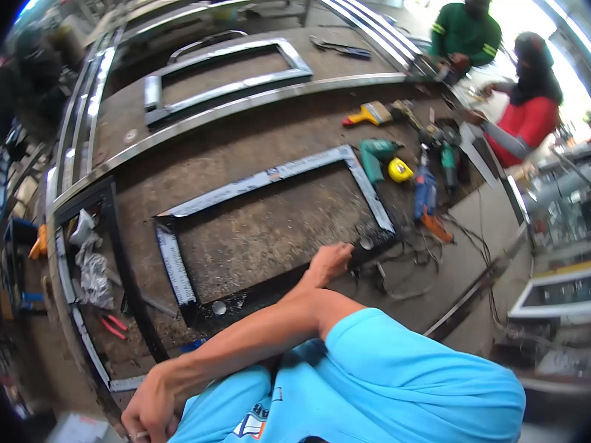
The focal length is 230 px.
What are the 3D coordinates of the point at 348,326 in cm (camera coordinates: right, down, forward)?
(6.1, 12.3, 24.0)

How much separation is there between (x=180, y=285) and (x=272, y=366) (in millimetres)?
389

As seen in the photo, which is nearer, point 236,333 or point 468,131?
point 236,333

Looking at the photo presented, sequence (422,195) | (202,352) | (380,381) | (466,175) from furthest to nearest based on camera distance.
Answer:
(466,175) > (422,195) > (202,352) > (380,381)

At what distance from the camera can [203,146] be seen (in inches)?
26.89

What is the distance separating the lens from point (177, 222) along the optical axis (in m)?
0.60

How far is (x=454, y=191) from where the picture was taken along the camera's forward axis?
72.9 centimetres

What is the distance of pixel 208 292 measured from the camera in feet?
1.89

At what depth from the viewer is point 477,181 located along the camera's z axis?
79.1 centimetres

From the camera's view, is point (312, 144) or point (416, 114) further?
point (416, 114)

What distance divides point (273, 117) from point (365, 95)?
413mm

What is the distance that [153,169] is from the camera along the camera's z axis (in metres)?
0.64

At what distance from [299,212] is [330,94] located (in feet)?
1.57

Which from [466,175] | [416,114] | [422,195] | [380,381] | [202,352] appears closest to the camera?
[380,381]

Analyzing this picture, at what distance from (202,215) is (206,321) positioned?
303 mm

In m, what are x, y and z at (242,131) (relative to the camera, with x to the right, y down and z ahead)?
(-0.180, -0.303, 0.707)

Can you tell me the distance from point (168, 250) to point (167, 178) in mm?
245

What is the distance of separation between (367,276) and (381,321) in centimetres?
128.1

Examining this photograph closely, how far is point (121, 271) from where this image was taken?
1.723 feet

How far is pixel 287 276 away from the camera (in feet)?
2.00

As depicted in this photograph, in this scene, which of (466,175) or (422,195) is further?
(466,175)

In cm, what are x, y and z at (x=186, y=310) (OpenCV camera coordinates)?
(-30.2, 24.5, 53.8)

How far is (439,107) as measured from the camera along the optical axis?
87.5cm
